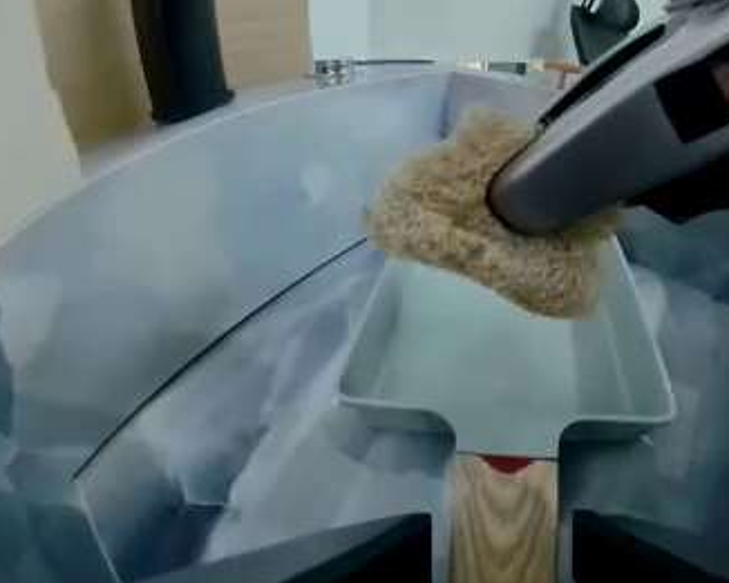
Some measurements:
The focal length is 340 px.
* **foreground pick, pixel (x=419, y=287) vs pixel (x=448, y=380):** Pixel (x=448, y=380).
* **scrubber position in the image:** (x=459, y=233)
